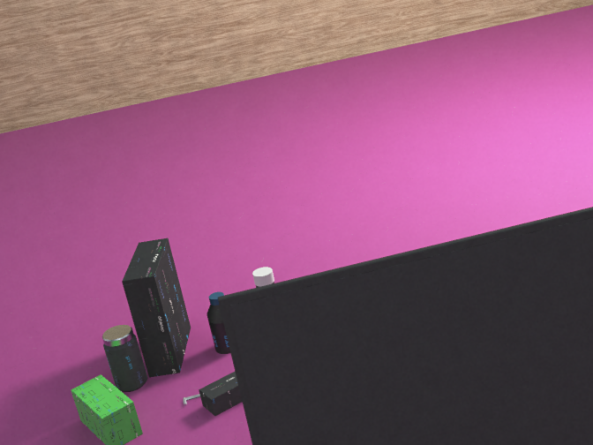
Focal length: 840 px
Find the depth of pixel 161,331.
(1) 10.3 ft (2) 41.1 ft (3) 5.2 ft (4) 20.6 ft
(3) 5.2 ft
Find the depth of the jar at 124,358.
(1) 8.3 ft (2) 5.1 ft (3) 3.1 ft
(2) 5.1 ft
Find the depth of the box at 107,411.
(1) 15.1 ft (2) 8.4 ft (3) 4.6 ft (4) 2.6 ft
(3) 4.6 ft
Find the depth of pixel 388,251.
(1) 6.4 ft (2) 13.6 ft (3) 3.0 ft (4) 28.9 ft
(1) 6.4 ft
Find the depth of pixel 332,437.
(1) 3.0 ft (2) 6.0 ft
(1) 3.0 ft
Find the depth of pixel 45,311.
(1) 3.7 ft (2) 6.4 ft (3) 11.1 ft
(2) 6.4 ft
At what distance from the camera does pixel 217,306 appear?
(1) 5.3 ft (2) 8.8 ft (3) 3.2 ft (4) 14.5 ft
(1) 5.3 ft
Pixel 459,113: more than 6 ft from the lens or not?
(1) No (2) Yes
(2) Yes
